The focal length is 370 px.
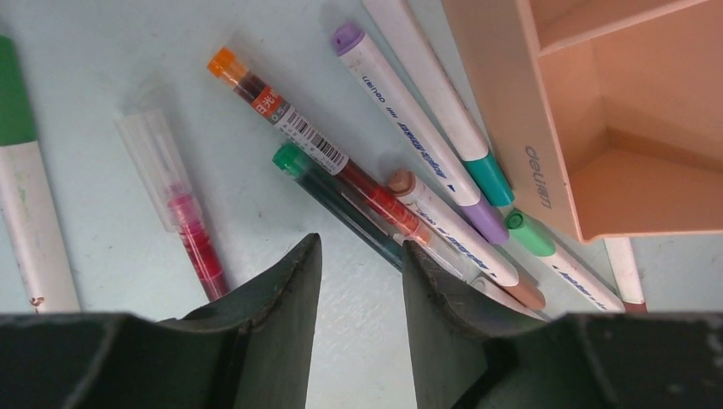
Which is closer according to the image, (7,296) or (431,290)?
(431,290)

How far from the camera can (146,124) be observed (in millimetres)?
120

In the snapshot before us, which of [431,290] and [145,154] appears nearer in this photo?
[431,290]

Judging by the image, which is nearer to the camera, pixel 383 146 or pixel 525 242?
pixel 383 146

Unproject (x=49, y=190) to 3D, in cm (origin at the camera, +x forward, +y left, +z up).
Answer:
(12.1, 10.5, 0.5)

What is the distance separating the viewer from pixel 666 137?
158 mm

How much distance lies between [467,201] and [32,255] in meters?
0.16

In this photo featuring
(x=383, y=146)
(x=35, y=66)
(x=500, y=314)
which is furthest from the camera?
(x=383, y=146)

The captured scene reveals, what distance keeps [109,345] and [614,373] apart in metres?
0.04

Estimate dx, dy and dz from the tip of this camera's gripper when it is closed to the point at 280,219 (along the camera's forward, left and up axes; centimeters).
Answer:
(0.3, 3.3, 1.2)

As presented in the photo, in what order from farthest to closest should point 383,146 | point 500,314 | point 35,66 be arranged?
point 383,146 > point 35,66 > point 500,314

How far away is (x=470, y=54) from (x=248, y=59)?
3.31 inches

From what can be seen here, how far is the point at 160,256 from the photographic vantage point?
142mm

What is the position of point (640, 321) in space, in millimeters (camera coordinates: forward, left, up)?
(34, -26, -11)

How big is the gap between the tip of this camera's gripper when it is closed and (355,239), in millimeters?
17

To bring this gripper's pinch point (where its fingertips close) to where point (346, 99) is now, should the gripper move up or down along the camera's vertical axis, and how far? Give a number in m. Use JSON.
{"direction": "up", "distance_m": 0.059}

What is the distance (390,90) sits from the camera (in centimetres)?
13.6

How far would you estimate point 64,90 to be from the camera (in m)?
0.12

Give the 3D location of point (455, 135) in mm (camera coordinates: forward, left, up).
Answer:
(153, -39, 30)

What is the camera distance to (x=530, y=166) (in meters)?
0.15

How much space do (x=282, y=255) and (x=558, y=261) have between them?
145mm

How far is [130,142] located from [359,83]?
0.08m

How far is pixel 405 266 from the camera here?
131 mm

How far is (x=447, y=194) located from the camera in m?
0.17

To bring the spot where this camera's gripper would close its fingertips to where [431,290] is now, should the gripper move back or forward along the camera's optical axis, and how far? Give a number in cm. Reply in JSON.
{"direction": "back", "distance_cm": 5.8}

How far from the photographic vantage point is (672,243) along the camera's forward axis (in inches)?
9.41

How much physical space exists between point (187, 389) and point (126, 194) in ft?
0.36
